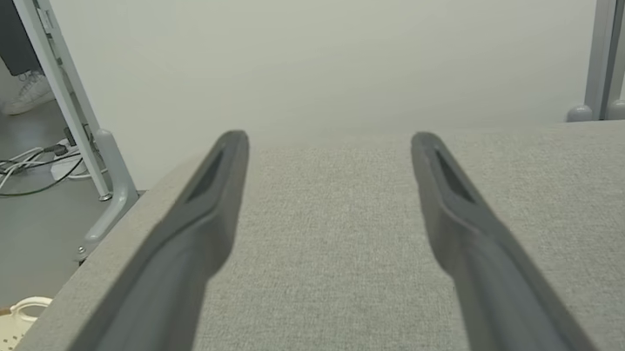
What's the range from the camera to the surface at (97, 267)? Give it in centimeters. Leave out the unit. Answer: 40.6
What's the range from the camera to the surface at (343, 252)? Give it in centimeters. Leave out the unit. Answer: 33.9
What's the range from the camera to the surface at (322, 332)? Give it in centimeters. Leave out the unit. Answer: 28.5
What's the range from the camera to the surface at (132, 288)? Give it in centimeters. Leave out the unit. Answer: 6.9
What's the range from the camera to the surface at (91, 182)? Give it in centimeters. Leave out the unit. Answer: 123.8
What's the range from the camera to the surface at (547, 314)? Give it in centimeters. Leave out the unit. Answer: 6.2
